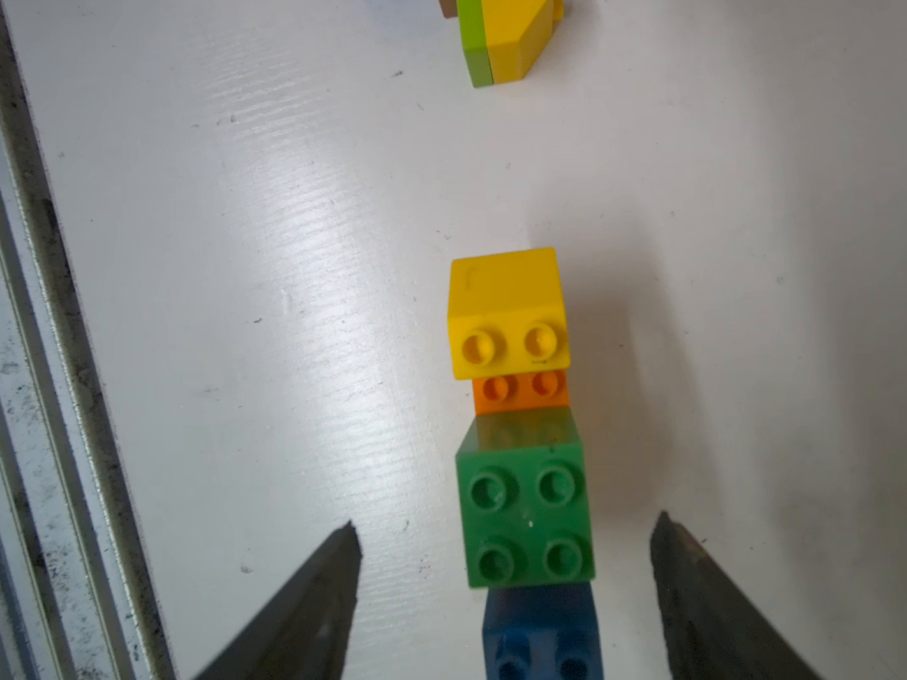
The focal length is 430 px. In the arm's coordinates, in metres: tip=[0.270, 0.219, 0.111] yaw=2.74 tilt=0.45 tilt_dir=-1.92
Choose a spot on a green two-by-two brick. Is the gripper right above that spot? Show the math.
Green two-by-two brick: pixel (523, 506)
Spot straight below the gripper: (499, 520)
Offset right in the image ≈ 0.006 m
Offset up in the image ≈ 0.004 m
Image right, in the arm's axes = (cos(yaw), sin(yaw)) = (cos(2.74), sin(2.74)) = (-0.920, 0.391)
Image up, in the arm's axes = (-sin(yaw), cos(yaw)) = (-0.391, -0.920)
Move = offset right × image right + offset up × image up = 0.006 × (-0.920, 0.391) + 0.004 × (-0.391, -0.920) = (-0.007, -0.001) m
Target = tip + move = (0.270, 0.219) + (-0.007, -0.001) = (0.263, 0.218) m
Length of the move = √((-0.007)² + (-0.001)²) = 0.007 m
Lined up (within 0.02 m)? 0.007 < 0.02, so yes
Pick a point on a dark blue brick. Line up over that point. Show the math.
Dark blue brick: pixel (539, 636)
Spot straight below the gripper: (499, 520)
Offset right in the image ≈ 0.011 m
Offset up in the image ≈ -0.033 m
Image right, in the arm's axes = (cos(yaw), sin(yaw)) = (cos(2.74), sin(2.74)) = (-0.920, 0.391)
Image up, in the arm's axes = (-sin(yaw), cos(yaw)) = (-0.391, -0.920)
Move = offset right × image right + offset up × image up = 0.011 × (-0.920, 0.391) + (-0.033) × (-0.391, -0.920) = (0.003, 0.035) m
Target = tip + move = (0.270, 0.219) + (0.003, 0.035) = (0.273, 0.254) m
Length of the move = √(0.003² + 0.035²) = 0.035 m
Already lined up (within 0.02 m)? 0.035 ≥ 0.02, so no
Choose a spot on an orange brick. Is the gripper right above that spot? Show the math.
Orange brick: pixel (520, 391)
Spot straight below the gripper: (499, 520)
Offset right in the image ≈ 0.006 m
Offset up in the image ≈ 0.027 m
Image right, in the arm's axes = (cos(yaw), sin(yaw)) = (cos(2.74), sin(2.74)) = (-0.920, 0.391)
Image up, in the arm's axes = (-sin(yaw), cos(yaw)) = (-0.391, -0.920)
Move = offset right × image right + offset up × image up = 0.006 × (-0.920, 0.391) + 0.027 × (-0.391, -0.920) = (-0.016, -0.022) m
Target = tip + move = (0.270, 0.219) + (-0.016, -0.022) = (0.254, 0.197) m
Length of the move = √((-0.016)² + (-0.022)²) = 0.027 m
Lined up (within 0.02 m)? 0.027 ≥ 0.02, so no
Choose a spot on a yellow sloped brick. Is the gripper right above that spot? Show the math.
Yellow sloped brick: pixel (505, 305)
Spot straight below the gripper: (499, 520)
Offset right in the image ≈ 0.001 m
Offset up in the image ≈ 0.053 m
Image right, in the arm's axes = (cos(yaw), sin(yaw)) = (cos(2.74), sin(2.74)) = (-0.920, 0.391)
Image up, in the arm's axes = (-sin(yaw), cos(yaw)) = (-0.391, -0.920)
Move = offset right × image right + offset up × image up = 0.001 × (-0.920, 0.391) + 0.053 × (-0.391, -0.920) = (-0.022, -0.048) m
Target = tip + move = (0.270, 0.219) + (-0.022, -0.048) = (0.248, 0.171) m
Length of the move = √((-0.022)² + (-0.048)²) = 0.053 m
Lined up (within 0.02 m)? 0.053 ≥ 0.02, so no
